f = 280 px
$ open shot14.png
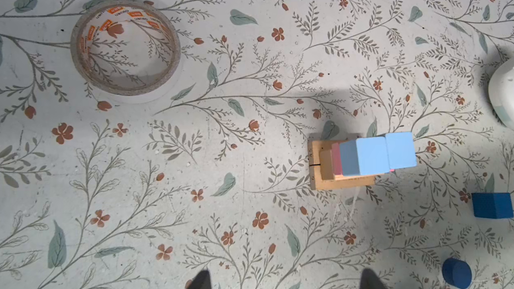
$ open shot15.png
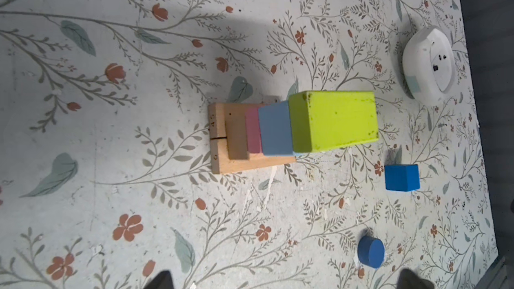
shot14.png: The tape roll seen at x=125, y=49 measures 0.089 m across.
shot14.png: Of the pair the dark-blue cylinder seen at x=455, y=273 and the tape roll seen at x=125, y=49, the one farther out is the dark-blue cylinder.
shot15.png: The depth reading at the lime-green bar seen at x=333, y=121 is 0.150 m.
